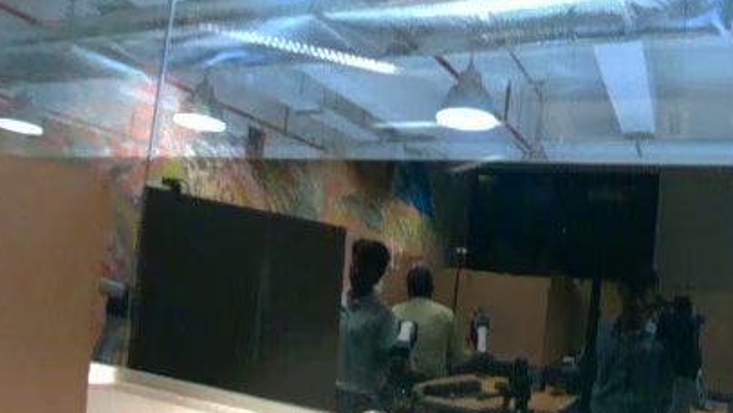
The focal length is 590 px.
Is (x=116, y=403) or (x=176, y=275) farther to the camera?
(x=176, y=275)

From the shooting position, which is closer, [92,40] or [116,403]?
[116,403]

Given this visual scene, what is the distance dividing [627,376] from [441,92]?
58.9cm

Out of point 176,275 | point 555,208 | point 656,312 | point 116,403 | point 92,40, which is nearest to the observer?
point 656,312

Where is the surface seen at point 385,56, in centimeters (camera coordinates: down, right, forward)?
(-29.5, 4.1, 116.8)

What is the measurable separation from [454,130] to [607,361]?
0.478m

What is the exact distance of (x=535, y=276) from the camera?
3.038 ft

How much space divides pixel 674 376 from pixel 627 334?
0.277 ft

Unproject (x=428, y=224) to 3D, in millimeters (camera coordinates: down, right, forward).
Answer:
(33, 116, 1066)

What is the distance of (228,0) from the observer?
4.554ft

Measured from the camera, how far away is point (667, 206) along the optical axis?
82.0 cm

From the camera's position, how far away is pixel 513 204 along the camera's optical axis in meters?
0.974

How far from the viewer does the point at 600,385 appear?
0.827 meters

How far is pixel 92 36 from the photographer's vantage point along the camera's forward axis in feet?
5.613

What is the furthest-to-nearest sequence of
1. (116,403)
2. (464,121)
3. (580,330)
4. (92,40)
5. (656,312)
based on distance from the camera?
(92,40) > (116,403) > (464,121) > (580,330) > (656,312)

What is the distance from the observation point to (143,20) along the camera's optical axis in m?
1.590

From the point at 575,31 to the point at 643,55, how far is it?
0.122 metres

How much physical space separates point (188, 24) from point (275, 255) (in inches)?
24.92

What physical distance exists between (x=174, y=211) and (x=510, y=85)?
74.8 cm

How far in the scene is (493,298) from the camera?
3.159 feet

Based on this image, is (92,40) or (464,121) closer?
(464,121)

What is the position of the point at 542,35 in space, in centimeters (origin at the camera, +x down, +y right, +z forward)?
(-29.3, 30.2, 98.3)

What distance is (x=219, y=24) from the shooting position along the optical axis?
1420 millimetres
